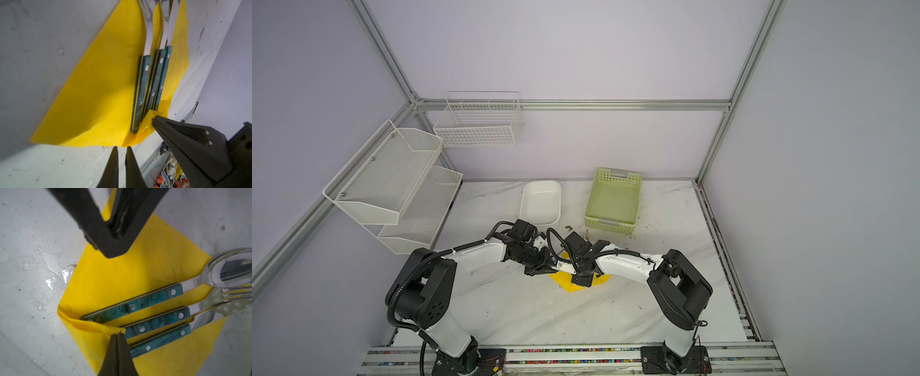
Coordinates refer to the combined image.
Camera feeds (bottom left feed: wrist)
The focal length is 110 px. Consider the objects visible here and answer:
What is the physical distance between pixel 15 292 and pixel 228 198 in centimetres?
24.8

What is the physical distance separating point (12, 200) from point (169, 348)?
0.723 feet

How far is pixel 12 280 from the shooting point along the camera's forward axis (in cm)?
9.0

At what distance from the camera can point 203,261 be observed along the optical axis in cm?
13.5

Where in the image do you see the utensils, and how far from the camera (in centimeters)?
[158, 322], 12.2 centimeters

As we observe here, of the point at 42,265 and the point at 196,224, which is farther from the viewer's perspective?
the point at 196,224

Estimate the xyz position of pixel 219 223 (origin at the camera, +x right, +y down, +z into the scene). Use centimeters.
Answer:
(10.9, -6.5, 13.4)

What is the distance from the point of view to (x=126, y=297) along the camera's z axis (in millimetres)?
118

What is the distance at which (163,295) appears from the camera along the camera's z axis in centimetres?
11.8

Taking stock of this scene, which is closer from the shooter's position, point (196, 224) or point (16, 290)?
point (16, 290)

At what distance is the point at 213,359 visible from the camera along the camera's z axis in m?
0.17

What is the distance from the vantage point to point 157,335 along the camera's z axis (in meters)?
0.13

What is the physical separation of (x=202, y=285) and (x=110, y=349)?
0.13 metres

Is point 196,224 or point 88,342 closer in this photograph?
point 88,342

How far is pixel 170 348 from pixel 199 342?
0.04 metres

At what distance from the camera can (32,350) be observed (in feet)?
0.34

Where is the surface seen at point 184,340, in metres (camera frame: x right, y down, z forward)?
(0.074, 0.071, 0.147)

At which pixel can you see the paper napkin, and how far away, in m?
(114, 279), 0.111 m

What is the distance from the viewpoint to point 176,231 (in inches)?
4.75
